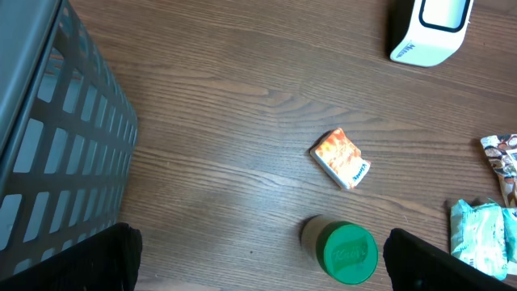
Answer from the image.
fingertips to the grey slatted basket at pixel (69, 130)	115 mm to the left, then 11 mm up, then 76 mm forward.
end effector approach distance the teal packet at pixel (478, 246)	208 mm.
the teal packet at pixel (478, 246) left/right from fingers	322 mm to the right.
